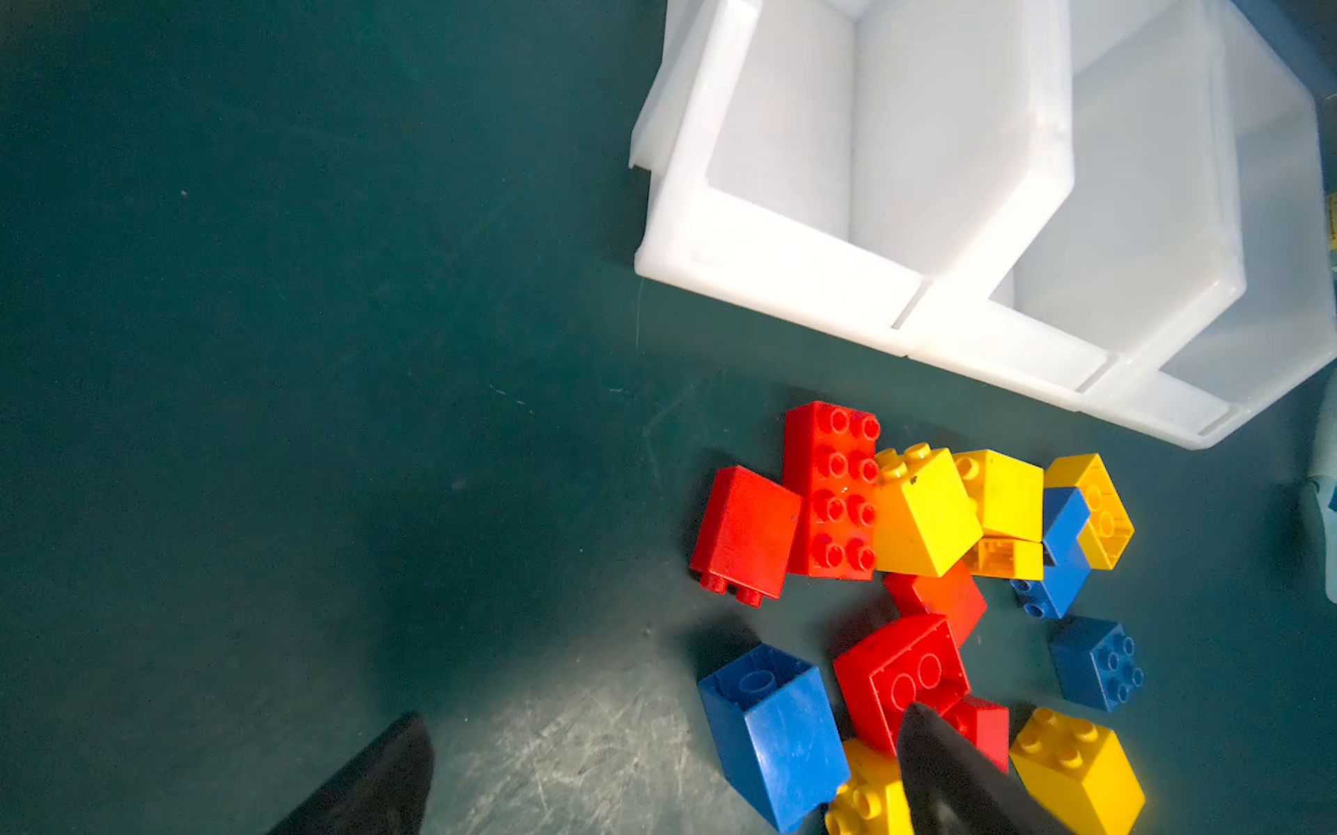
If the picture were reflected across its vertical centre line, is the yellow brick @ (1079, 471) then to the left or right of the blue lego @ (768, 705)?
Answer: left
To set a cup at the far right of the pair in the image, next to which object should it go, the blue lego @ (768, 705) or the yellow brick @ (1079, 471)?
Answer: the yellow brick
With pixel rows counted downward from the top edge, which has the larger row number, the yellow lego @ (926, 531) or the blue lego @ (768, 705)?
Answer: the blue lego
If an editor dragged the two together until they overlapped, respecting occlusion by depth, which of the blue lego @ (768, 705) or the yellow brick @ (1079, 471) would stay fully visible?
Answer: the blue lego
